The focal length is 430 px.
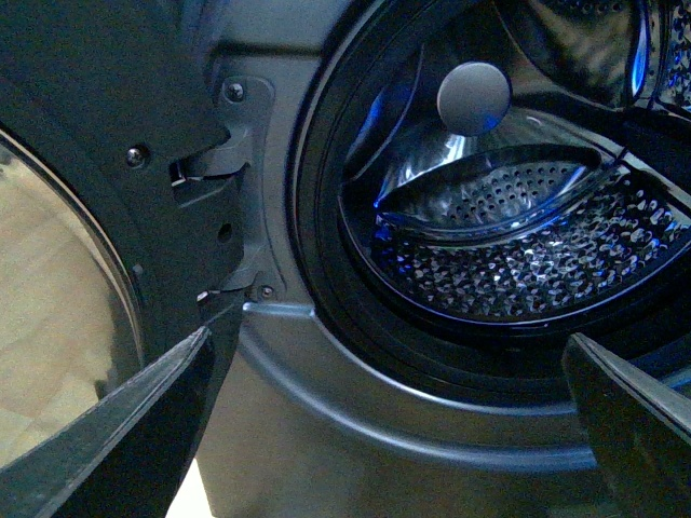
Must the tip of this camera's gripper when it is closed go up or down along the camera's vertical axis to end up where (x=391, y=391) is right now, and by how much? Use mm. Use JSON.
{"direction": "down", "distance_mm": 87}

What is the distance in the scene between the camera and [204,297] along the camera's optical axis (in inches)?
10.36

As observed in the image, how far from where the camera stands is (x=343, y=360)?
34.7 centimetres

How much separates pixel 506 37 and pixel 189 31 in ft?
1.801

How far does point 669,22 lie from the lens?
0.543m

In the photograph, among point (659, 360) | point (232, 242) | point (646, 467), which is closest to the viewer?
point (646, 467)

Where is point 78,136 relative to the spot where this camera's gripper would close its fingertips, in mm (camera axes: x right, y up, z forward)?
(-106, 65, 51)

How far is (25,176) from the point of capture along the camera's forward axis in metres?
0.147

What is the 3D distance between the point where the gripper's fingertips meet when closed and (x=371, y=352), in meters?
0.250

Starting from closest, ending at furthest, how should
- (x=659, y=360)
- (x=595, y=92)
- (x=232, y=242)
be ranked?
(x=232, y=242) < (x=659, y=360) < (x=595, y=92)

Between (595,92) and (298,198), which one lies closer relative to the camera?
(298,198)

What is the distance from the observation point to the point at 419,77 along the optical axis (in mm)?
651

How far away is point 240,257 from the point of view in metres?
0.269

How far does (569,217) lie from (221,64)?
65.9 cm

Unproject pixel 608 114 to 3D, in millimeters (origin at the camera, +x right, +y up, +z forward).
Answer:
(404, 231, 655)

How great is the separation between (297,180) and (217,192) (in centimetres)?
5.4

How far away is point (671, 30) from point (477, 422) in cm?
55.4

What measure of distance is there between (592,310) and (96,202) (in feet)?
1.379

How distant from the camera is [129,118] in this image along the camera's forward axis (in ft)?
0.559

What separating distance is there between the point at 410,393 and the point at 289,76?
0.260 m

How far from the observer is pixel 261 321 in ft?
1.076

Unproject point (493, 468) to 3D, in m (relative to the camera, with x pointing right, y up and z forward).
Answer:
(0.135, -0.185, 0.388)

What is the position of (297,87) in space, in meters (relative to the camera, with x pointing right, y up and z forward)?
(-0.026, 0.097, 0.235)

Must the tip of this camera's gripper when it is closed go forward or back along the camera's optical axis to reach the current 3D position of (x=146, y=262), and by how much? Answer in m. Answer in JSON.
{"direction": "forward", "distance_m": 0.093}

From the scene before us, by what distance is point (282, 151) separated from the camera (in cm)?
25.6

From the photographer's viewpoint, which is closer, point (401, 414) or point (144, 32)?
point (144, 32)
